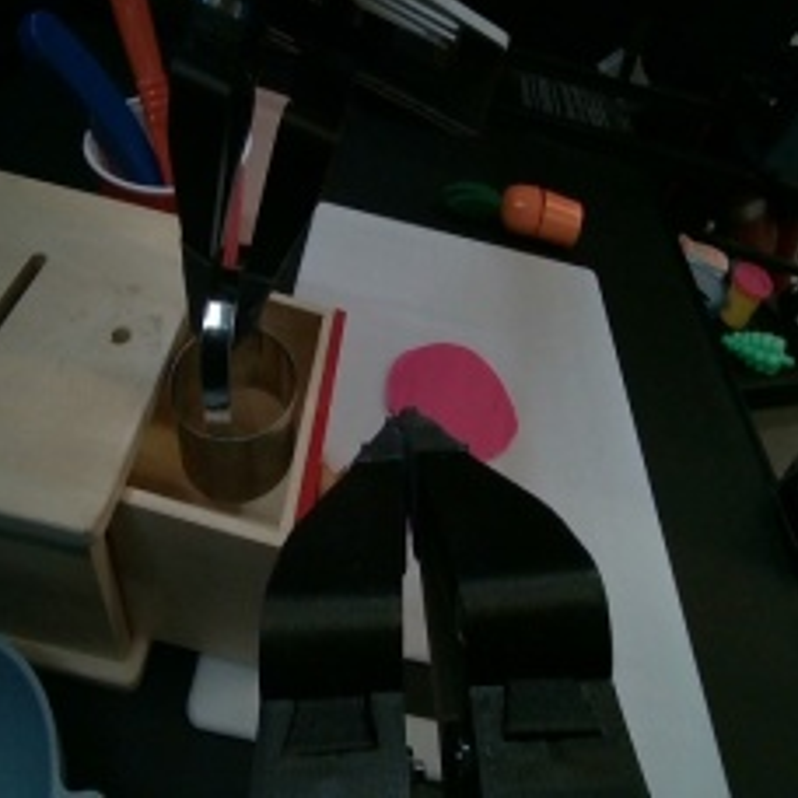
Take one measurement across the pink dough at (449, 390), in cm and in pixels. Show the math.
Actual span ≈ 7.9 cm
Opposite edges: (397, 363), (515, 424)
Span in the image = sqrt((515 - 397)^2 + (424 - 363)^2) = 133 px
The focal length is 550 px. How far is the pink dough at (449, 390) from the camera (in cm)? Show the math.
Depth = focal length * actual span / span in the image = 550 * 7.9 / 133 = 32.7 cm
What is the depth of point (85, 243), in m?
0.244
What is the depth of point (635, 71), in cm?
65.7
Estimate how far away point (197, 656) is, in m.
0.240
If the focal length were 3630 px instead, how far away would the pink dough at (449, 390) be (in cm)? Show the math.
Depth = focal length * actual span / span in the image = 3630 * 7.9 / 133 = 215.6 cm
